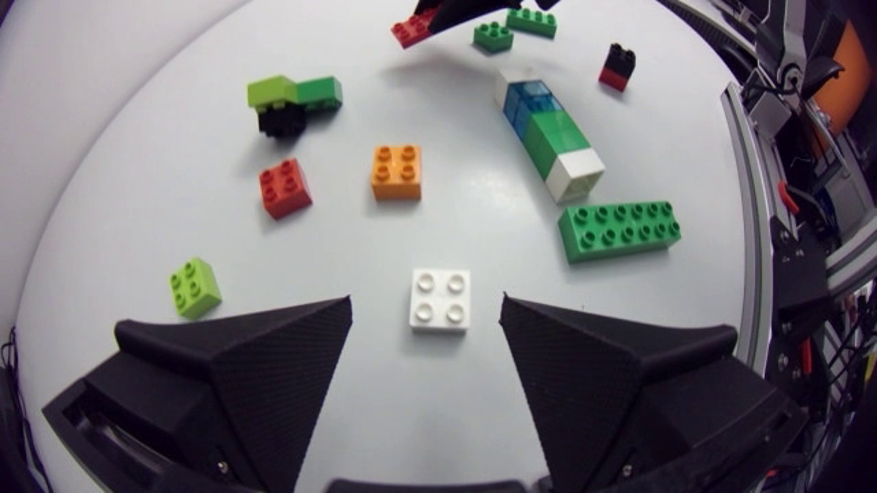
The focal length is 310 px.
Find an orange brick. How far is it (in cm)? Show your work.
Location: (393, 169)
Endpoints: (396, 147), (396, 199)
Apparent size = 199 - 147 = 52 px
Physical size ≈ 3.5 cm
Distance = focal length · physical size / apparent size = 310 · 3.5 / 52 = 20.9 cm
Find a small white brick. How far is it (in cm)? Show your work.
Location: (440, 286)
Endpoints: (439, 330), (441, 270)
Apparent size = √((441 - 439)² + (330 - 270)²) = 60 px
Physical size ≈ 3.2 cm
Distance = focal length · physical size / apparent size = 310 · 3.2 / 60 = 16.5 cm
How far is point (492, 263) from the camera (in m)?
0.187
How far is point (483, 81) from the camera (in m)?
0.268
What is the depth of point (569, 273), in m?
0.182
